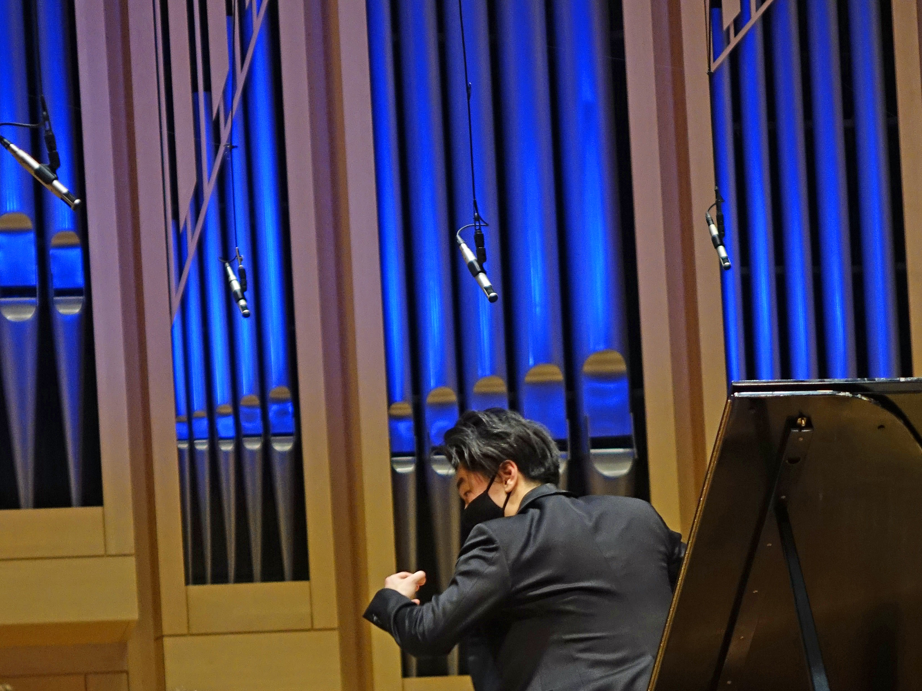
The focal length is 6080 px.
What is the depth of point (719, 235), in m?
17.98
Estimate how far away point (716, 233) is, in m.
17.98
